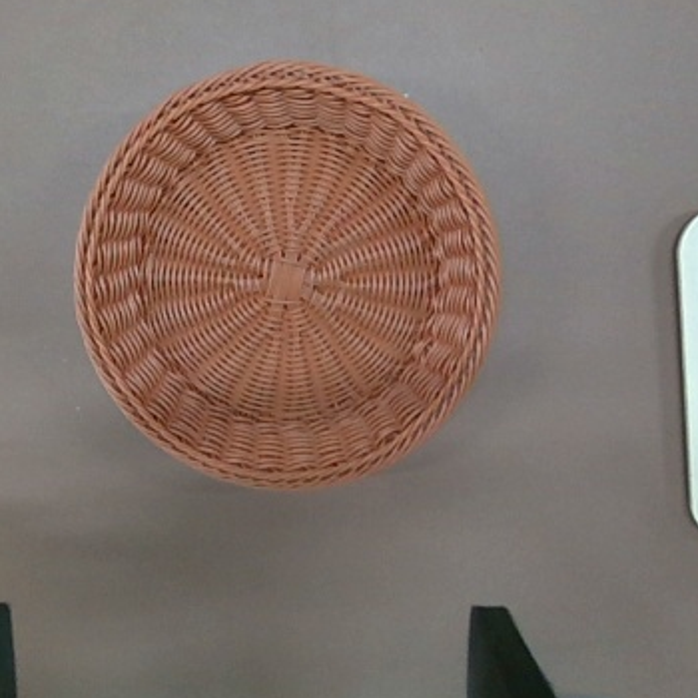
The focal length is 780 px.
Input: In gripper-forward terms, how far away is the bare basket located at (284, 272) from the tips? Tell me briefly.
Output: The bare basket located at (284, 272): 16.6 inches.
Input: Vertically, in the tool's frame, how far is it from the tool tip's line to the bare basket located at (284, 272)? Tell me briefly.
Output: Target offset 2.2 inches up.
